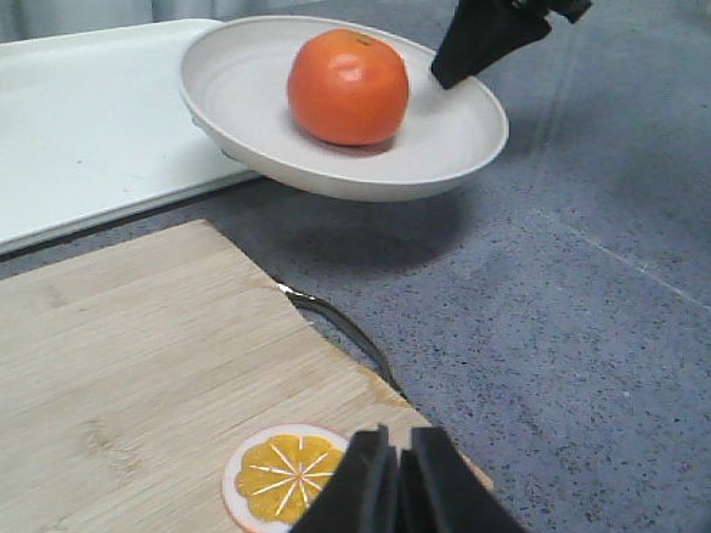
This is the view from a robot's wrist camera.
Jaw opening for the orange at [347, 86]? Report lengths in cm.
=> ~7.4 centimeters.
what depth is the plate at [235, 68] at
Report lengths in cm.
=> ~46.0 centimeters.
